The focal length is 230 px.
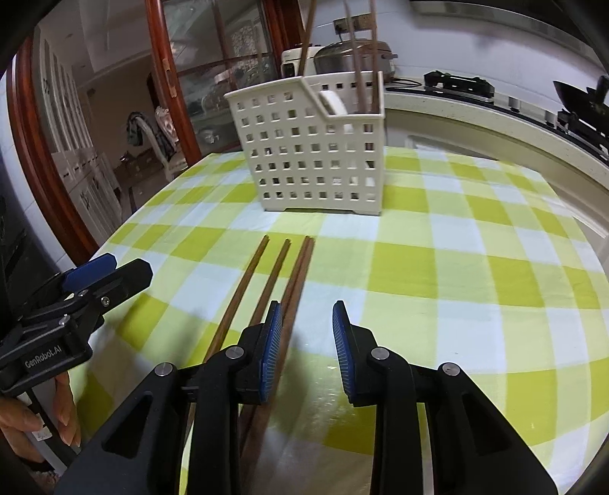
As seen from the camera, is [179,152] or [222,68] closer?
[222,68]

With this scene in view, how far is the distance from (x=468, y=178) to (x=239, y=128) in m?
0.320

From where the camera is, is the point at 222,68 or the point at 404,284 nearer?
the point at 404,284

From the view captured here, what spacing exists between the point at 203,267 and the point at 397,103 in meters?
0.520

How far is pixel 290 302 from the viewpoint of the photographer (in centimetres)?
17.7

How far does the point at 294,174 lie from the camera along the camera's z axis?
235 mm

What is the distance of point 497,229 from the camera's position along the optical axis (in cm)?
19.6

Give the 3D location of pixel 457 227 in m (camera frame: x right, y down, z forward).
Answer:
(0.158, -0.025, 0.208)

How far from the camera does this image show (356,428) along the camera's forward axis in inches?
4.07

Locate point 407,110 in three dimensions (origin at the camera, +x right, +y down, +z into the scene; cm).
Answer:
(23.7, -33.0, 44.0)

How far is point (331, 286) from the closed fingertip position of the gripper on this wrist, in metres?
0.059

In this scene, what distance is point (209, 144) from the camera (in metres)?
1.091

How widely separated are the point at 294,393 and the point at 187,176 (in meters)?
0.510

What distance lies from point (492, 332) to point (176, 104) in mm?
1275

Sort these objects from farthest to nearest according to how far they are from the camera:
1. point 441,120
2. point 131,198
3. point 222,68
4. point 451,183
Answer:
point 131,198 > point 222,68 > point 441,120 > point 451,183

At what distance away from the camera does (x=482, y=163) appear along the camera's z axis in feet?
1.026

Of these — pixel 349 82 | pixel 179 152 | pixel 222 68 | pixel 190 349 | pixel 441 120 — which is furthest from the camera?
pixel 179 152

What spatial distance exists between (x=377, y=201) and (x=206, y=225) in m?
0.211

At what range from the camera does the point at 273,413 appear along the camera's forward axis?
116 mm

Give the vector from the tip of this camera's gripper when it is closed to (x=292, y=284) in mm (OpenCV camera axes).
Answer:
(-12, -10, 61)

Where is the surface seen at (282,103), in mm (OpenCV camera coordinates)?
(-22, -134, 182)

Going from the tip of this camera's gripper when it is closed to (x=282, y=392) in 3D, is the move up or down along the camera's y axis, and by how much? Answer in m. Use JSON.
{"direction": "down", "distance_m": 0.050}

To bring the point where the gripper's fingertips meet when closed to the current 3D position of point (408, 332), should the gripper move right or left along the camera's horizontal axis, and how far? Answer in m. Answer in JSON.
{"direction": "right", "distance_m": 0.069}

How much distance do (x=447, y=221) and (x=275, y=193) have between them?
194 mm

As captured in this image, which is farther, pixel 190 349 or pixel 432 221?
pixel 432 221

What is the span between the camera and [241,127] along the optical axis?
0.209 m

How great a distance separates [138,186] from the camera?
3343 millimetres
